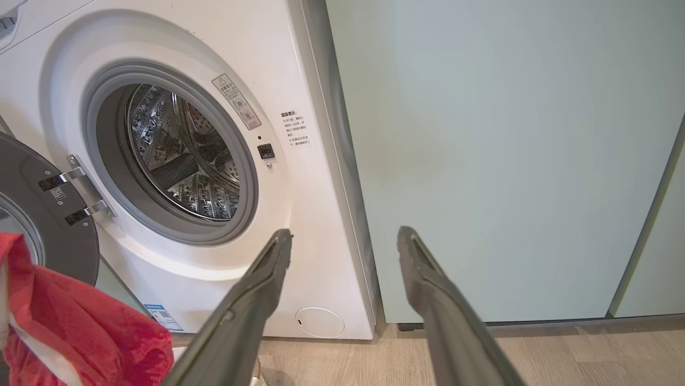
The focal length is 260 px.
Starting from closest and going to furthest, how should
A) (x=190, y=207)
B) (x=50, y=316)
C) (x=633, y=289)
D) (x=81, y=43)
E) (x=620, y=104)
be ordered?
1. (x=50, y=316)
2. (x=620, y=104)
3. (x=81, y=43)
4. (x=633, y=289)
5. (x=190, y=207)

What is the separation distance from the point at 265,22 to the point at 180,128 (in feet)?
1.849

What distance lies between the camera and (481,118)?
1.069ft

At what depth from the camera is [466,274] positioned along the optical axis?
450 mm

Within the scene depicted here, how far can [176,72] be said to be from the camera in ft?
1.187

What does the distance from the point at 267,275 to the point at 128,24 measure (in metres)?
0.443

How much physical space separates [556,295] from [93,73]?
0.843m

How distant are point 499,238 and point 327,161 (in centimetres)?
29.2

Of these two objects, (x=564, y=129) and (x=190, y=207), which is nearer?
(x=564, y=129)

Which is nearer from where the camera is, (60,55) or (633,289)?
(60,55)

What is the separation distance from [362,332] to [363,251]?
221 mm

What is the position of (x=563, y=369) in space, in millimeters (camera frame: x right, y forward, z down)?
(416, 470, 330)

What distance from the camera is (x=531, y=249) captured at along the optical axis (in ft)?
1.341

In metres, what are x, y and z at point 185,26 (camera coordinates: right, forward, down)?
(-0.194, 0.316, -0.207)

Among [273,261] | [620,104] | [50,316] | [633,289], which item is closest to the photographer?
[273,261]

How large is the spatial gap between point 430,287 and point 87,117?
1.945 feet

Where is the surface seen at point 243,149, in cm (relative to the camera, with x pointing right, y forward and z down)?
(-15.3, 40.8, -6.9)

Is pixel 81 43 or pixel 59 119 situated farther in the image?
pixel 59 119

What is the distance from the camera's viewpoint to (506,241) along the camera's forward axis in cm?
40.8

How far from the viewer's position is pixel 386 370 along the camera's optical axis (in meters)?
0.539

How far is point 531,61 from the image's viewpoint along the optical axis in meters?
0.290

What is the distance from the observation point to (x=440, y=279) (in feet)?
0.256

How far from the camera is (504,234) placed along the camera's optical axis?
1.317ft
